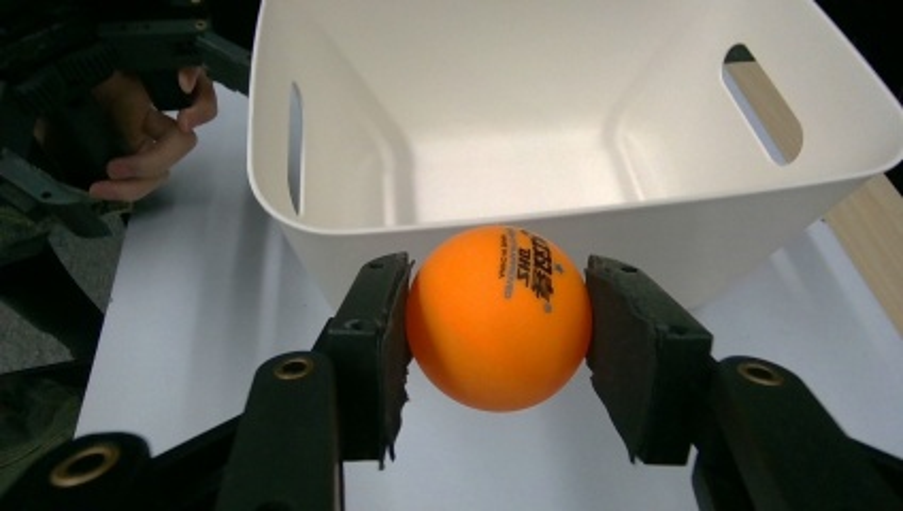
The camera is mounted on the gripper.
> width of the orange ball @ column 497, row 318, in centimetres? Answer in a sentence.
Measured across, the orange ball @ column 497, row 318 comes to 3.3 centimetres.
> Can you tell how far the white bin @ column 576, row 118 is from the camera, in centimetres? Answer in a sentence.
The camera is separated from the white bin @ column 576, row 118 by 35.9 centimetres.
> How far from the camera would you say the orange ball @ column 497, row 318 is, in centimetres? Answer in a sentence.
The z-distance from the camera to the orange ball @ column 497, row 318 is 7.2 centimetres.
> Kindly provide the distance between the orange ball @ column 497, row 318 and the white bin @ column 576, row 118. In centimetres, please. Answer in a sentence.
As the crow flies, the orange ball @ column 497, row 318 to the white bin @ column 576, row 118 is 32.2 centimetres.
